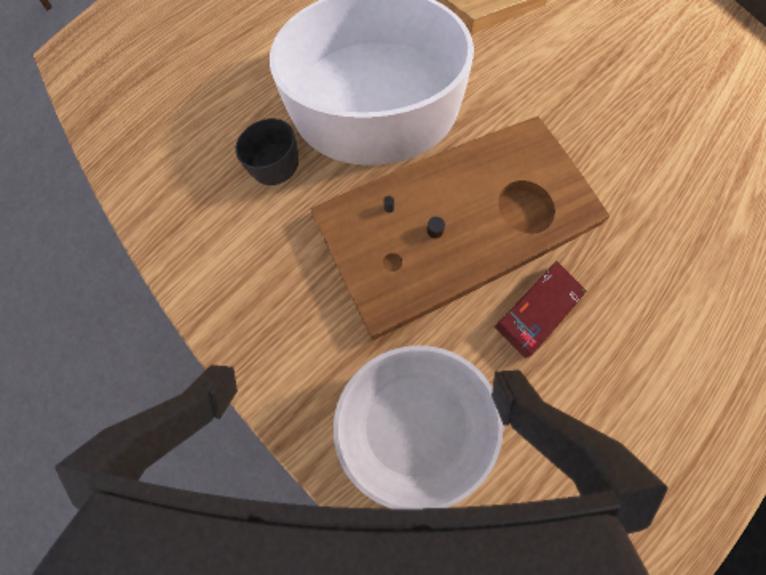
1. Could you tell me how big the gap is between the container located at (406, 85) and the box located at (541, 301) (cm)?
about 11cm
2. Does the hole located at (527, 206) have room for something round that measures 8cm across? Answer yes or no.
no
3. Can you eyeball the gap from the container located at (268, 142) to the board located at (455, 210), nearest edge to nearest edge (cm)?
about 3cm
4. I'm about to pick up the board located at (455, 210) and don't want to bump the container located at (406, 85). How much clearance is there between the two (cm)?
about 1cm
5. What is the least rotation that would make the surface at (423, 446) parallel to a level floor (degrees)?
about 0°
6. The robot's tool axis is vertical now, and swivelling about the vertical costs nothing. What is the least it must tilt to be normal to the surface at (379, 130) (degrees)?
about 88°
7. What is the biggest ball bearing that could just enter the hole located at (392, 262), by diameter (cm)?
about 1cm
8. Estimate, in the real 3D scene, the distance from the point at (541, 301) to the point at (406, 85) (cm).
about 18cm
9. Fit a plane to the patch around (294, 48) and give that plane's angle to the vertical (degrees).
about 3°
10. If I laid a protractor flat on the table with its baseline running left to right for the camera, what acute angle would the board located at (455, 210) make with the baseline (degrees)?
about 26°
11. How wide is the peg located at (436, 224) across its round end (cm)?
about 1cm
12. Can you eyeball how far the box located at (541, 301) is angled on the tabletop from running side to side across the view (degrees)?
about 43°
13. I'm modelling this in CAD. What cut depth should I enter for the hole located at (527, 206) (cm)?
about 1cm
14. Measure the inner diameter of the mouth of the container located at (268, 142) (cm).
about 4cm
